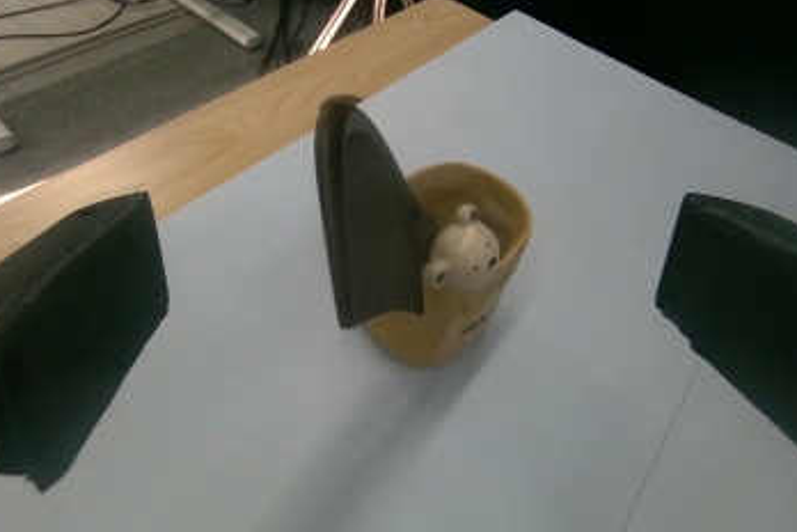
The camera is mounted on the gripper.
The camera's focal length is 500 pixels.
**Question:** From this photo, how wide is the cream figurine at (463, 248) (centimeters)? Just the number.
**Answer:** 2.5

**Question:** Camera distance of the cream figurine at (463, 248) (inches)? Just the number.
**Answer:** 7.6

